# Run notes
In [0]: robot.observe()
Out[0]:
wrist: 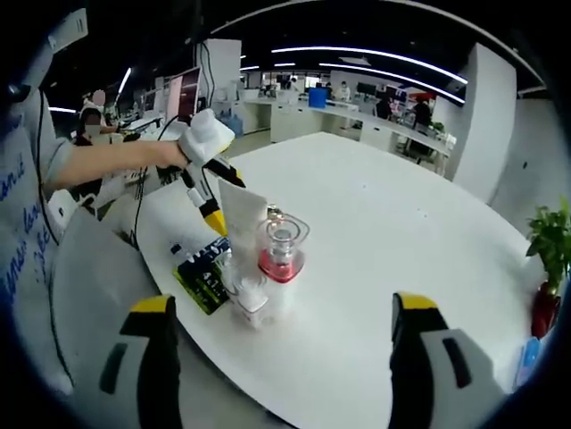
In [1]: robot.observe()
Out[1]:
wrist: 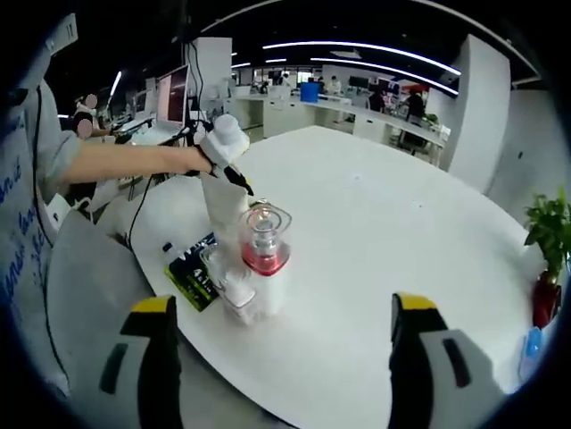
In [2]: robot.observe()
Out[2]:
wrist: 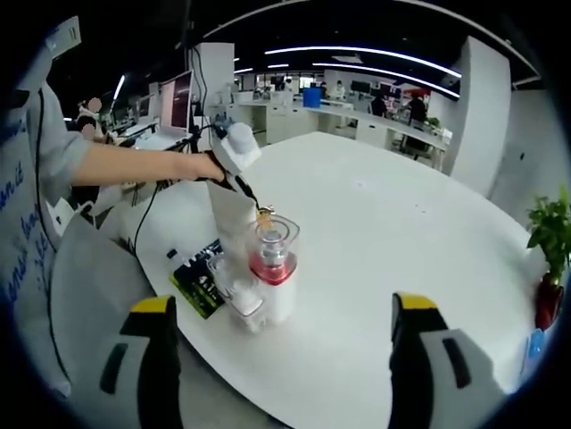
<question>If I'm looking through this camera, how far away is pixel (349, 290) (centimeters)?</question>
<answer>27.1 cm</answer>
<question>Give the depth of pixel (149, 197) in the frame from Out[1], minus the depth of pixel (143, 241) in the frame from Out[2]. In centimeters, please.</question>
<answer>11.2 cm</answer>
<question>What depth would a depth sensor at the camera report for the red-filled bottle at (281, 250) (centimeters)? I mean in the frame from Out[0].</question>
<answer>15.4 cm</answer>
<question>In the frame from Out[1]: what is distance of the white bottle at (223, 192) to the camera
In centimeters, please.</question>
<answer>15.4 cm</answer>
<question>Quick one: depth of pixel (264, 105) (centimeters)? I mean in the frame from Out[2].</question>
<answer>271.9 cm</answer>
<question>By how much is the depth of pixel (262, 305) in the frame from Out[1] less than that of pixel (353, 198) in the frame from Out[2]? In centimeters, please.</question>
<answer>29.2 cm</answer>
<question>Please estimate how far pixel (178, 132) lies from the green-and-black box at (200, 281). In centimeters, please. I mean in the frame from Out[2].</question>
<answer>56.4 cm</answer>
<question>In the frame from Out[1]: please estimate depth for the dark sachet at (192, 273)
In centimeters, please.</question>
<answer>27.5 cm</answer>
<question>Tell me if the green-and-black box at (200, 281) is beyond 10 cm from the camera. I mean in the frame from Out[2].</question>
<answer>yes</answer>
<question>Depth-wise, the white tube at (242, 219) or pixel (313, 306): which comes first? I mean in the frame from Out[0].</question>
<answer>the white tube at (242, 219)</answer>
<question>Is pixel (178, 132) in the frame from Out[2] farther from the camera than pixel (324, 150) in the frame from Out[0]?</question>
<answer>no</answer>
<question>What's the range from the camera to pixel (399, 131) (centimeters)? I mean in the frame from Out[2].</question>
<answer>174.9 cm</answer>
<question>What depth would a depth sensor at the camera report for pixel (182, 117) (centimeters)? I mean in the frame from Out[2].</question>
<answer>52.7 cm</answer>
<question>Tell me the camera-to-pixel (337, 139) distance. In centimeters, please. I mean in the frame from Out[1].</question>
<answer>89.0 cm</answer>
